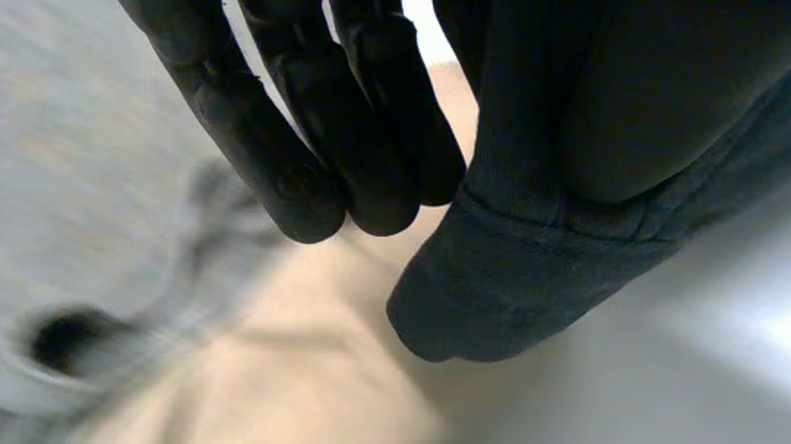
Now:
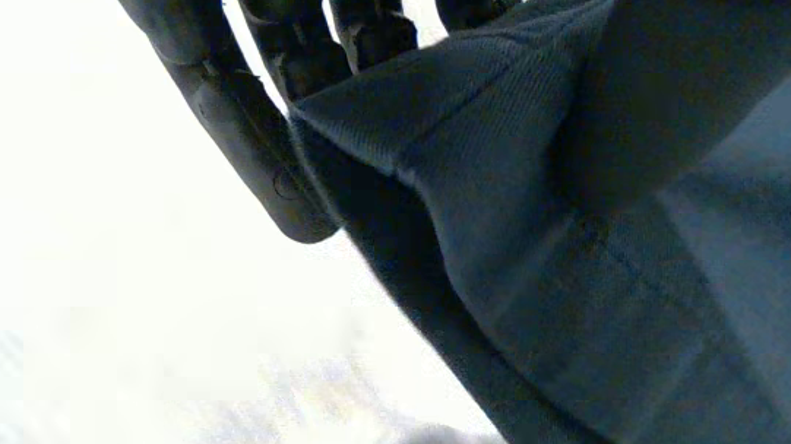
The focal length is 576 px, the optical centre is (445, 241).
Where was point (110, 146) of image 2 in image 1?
out of view
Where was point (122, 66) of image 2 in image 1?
out of view
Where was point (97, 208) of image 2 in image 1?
out of view
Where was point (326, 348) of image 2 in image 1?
[142, 128]
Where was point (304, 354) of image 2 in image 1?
[119, 138]
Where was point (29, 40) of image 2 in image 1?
out of view
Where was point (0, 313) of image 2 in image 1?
out of view
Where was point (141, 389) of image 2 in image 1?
out of view
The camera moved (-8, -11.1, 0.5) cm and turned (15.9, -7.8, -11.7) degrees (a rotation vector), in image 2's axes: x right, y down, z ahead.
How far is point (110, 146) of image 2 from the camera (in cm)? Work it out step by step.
Same point in image 1: out of view, so can't triangulate
Estimated depth ≈ 51.3 cm
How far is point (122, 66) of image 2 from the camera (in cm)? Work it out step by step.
Same point in image 1: out of view, so can't triangulate
Estimated depth ≈ 50.7 cm
